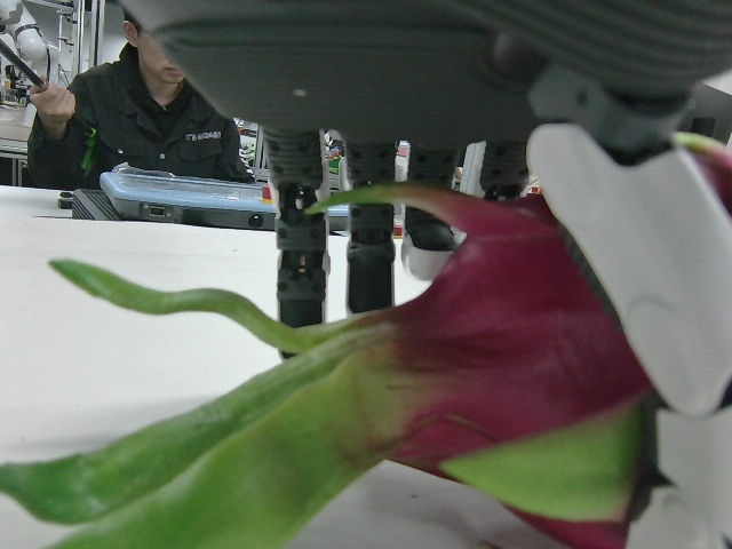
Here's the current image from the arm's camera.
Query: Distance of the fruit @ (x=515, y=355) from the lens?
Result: 0.116 m
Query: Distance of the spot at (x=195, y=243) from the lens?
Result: 0.465 m
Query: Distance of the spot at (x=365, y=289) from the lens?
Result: 0.163 m
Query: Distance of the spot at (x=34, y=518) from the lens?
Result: 0.135 m
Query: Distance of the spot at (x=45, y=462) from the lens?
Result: 0.135 m
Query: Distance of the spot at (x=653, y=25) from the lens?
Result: 0.061 m
